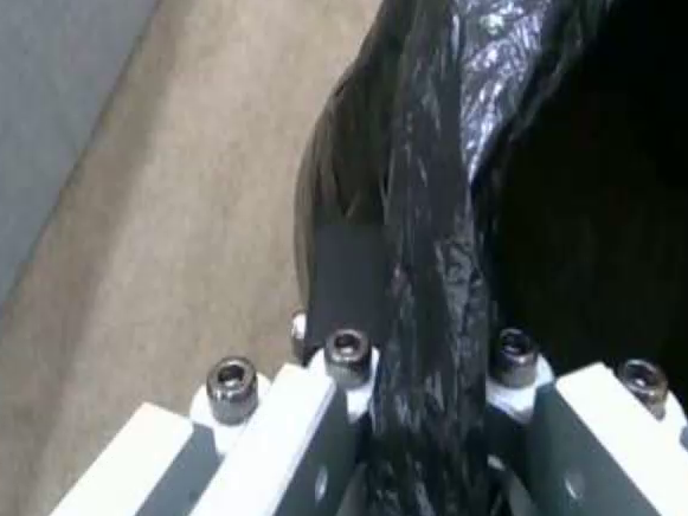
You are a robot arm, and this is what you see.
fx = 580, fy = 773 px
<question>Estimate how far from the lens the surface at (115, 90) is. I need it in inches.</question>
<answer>23.4 inches.</answer>
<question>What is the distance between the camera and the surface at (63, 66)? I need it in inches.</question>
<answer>20.1 inches.</answer>
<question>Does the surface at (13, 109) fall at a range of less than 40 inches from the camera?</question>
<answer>Yes.</answer>
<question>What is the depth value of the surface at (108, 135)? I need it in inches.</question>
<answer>22.7 inches.</answer>
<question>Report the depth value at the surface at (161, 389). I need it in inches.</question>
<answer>19.1 inches.</answer>
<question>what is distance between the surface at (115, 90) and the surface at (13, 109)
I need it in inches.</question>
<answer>5.4 inches.</answer>
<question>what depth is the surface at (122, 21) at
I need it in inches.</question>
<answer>22.7 inches.</answer>
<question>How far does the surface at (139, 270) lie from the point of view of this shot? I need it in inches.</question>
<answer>20.6 inches.</answer>
